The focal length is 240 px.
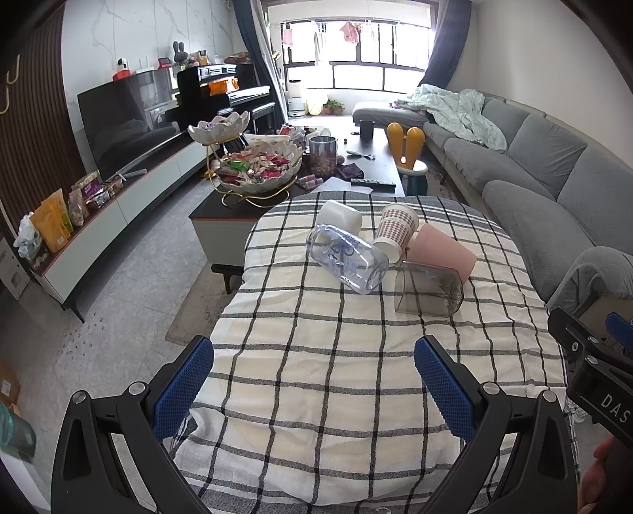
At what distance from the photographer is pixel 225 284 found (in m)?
0.983

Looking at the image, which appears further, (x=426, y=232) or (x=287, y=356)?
(x=426, y=232)

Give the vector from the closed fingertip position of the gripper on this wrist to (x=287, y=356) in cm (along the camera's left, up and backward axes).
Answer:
(3.3, -7.8, -16.6)

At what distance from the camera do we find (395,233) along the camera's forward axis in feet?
1.241

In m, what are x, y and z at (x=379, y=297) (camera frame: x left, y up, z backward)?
(-0.100, -0.044, -0.358)

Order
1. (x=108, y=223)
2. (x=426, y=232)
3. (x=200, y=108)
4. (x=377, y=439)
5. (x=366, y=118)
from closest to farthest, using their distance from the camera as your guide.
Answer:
(x=377, y=439) < (x=426, y=232) < (x=108, y=223) < (x=200, y=108) < (x=366, y=118)

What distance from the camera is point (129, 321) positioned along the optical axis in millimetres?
908

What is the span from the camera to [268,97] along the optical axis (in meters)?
2.616

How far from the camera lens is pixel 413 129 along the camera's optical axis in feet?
3.601

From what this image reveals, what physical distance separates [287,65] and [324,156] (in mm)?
4357

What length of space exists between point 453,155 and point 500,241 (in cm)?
120.0

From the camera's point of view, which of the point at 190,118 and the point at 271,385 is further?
the point at 190,118

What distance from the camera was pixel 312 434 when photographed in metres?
0.224

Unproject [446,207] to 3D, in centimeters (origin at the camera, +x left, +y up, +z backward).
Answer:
(-33.1, 15.3, -52.8)

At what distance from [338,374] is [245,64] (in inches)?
145.27

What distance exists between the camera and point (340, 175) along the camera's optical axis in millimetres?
848

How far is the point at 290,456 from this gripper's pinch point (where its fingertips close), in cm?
18.6

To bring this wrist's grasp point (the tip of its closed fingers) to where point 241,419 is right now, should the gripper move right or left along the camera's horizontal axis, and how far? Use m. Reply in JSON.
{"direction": "left", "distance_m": 0.083}

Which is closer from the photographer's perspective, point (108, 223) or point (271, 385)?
point (271, 385)

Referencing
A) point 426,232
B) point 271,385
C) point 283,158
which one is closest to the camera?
point 271,385

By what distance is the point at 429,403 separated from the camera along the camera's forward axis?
23.6 cm

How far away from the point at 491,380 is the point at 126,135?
2315 millimetres

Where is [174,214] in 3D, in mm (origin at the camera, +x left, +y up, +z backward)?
(1035, 404, -1567)

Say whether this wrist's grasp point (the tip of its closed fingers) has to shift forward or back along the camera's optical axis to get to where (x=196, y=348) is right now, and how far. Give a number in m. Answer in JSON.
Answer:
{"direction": "back", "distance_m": 0.040}

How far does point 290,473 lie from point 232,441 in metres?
0.075

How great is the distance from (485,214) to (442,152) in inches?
33.83

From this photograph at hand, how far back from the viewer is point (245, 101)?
210.0 cm
